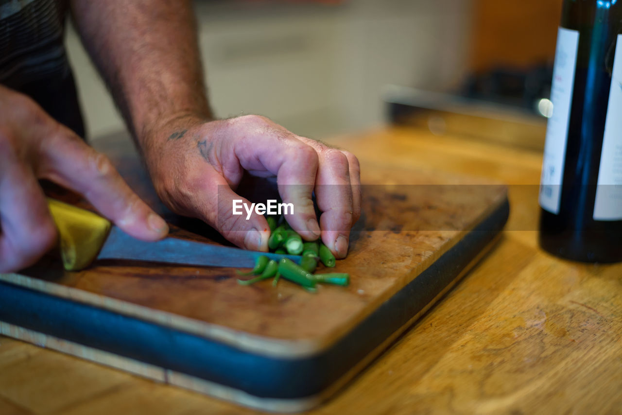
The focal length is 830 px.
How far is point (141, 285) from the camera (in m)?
0.435
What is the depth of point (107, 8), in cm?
60.6
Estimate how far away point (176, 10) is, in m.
0.628
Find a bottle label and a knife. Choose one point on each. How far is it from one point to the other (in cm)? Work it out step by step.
Bottle label: at (558, 119), depth ≈ 50.5 cm
Knife: at (120, 245), depth ≈ 46.6 cm
Gap in the image plane ≈ 26.8 cm
Depth gap = 50.5 - 46.6 = 3.9 cm
Distance = √(gap in the image plane² + depth gap²) = √(26.8² + 3.9²) = 27.1 cm
